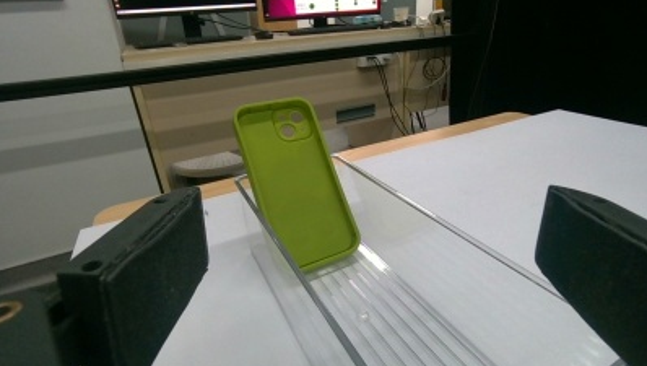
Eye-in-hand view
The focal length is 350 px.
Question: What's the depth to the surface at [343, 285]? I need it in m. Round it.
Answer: 0.3 meters

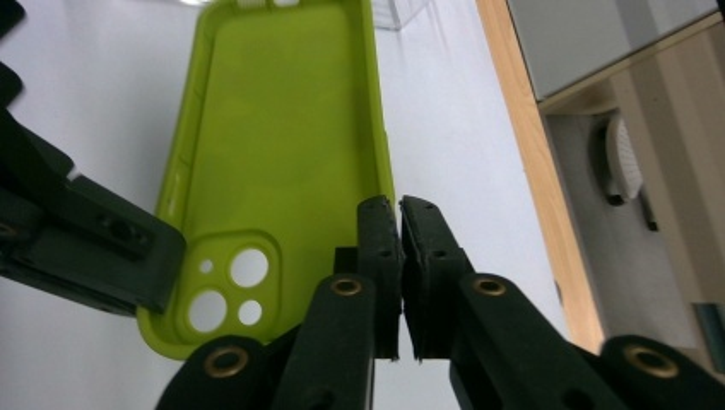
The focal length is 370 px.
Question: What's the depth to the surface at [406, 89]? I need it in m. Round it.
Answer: 0.4 meters

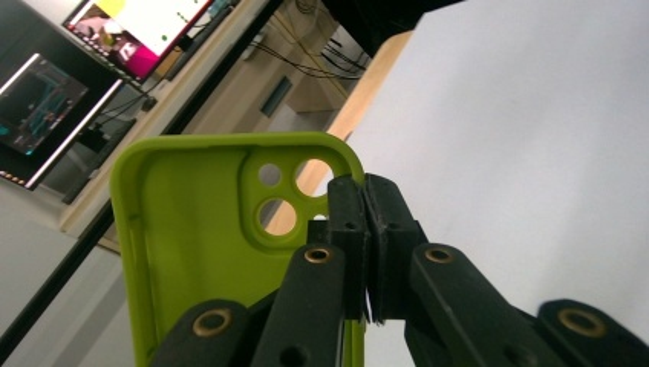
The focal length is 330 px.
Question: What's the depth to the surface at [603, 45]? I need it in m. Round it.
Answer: 0.3 meters

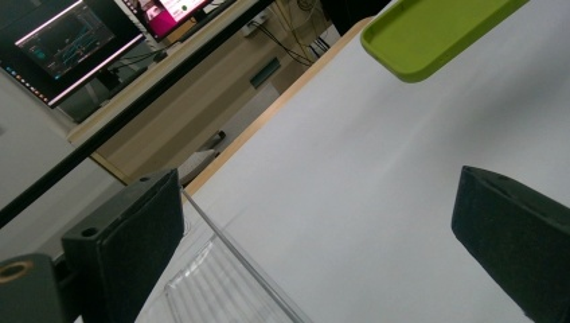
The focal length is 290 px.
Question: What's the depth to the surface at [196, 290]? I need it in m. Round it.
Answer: 0.3 meters

